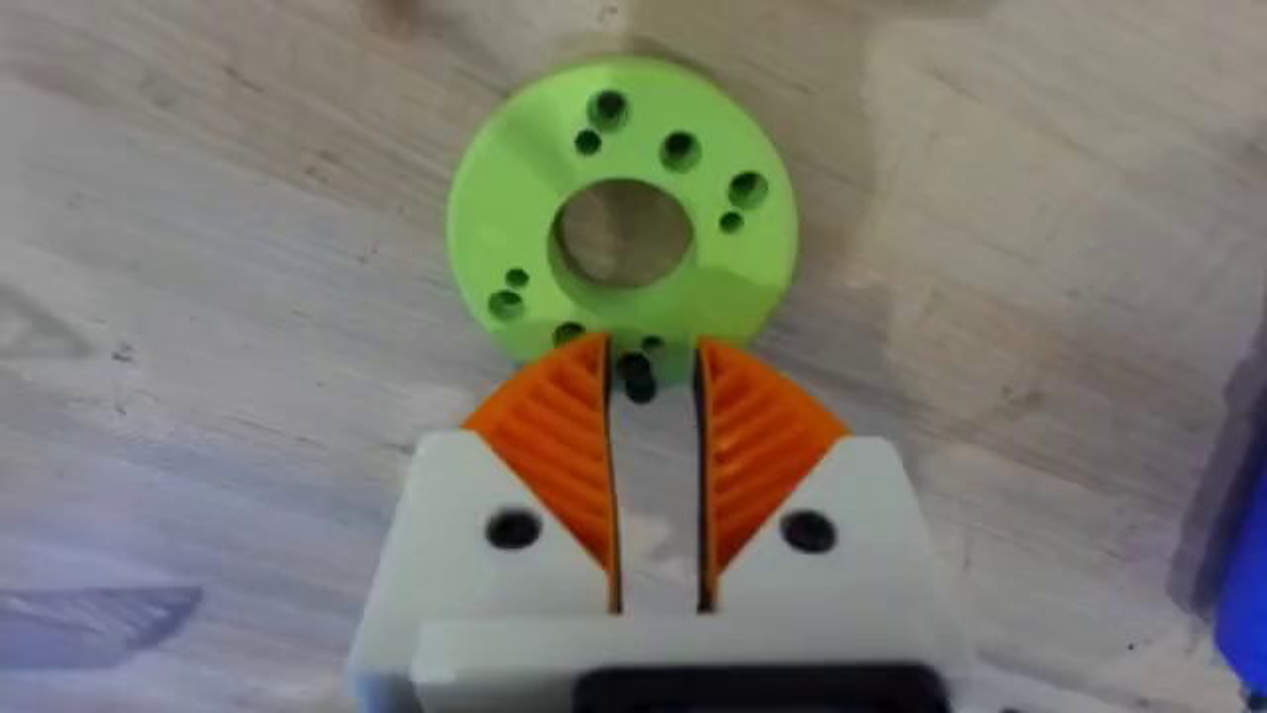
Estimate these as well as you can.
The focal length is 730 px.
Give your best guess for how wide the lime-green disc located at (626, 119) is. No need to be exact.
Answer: 3 inches.
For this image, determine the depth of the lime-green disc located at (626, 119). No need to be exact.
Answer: 7 inches.
